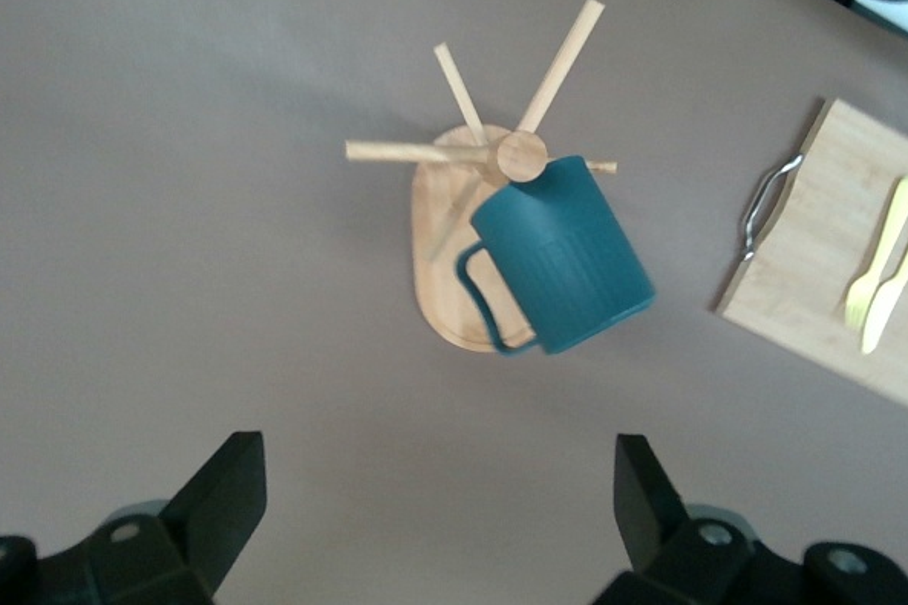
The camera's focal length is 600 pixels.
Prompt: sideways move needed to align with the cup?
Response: right by 60 mm

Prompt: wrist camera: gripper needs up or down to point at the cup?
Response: up

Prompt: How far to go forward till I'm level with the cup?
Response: 171 mm

